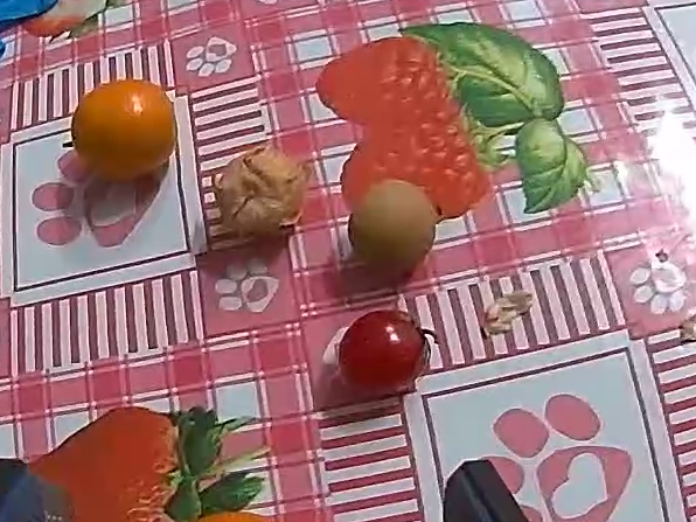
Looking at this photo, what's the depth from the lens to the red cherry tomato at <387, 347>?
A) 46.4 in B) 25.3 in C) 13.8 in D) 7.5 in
D)
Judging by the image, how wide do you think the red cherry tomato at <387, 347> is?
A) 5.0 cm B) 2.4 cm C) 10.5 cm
B)
